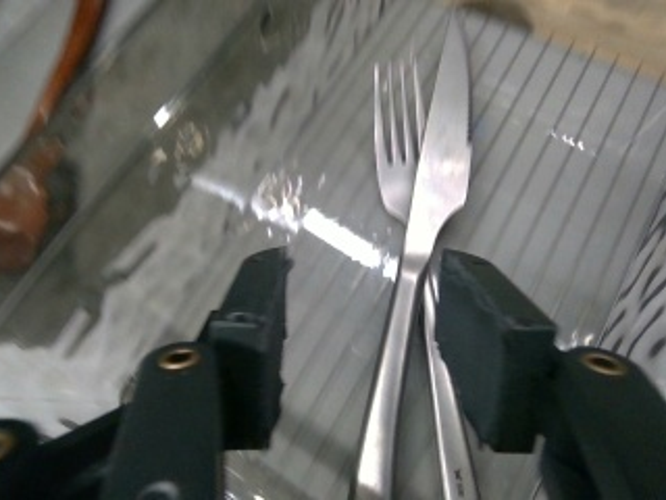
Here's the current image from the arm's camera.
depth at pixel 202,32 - 0.167 m
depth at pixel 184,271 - 0.179 m
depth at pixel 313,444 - 0.166 m
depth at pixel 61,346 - 0.139 m
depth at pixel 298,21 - 0.167 m
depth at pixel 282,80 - 0.175 m
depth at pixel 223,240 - 0.193 m
